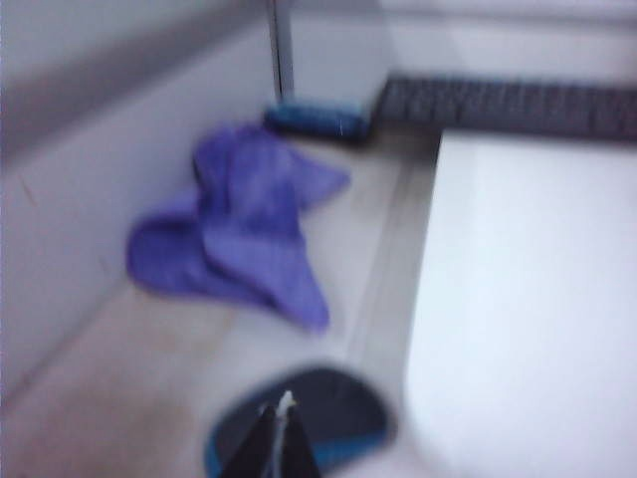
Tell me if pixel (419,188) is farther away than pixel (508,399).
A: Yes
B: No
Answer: A: Yes
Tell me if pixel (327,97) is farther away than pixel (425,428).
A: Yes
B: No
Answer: A: Yes
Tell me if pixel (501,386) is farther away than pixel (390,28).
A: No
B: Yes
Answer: A: No
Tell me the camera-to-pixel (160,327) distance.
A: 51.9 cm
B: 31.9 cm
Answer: B: 31.9 cm
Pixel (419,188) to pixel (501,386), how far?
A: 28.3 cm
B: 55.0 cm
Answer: A: 28.3 cm
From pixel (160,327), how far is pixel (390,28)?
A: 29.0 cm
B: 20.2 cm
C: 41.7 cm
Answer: C: 41.7 cm
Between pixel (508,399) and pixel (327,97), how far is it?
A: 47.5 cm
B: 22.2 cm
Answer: A: 47.5 cm
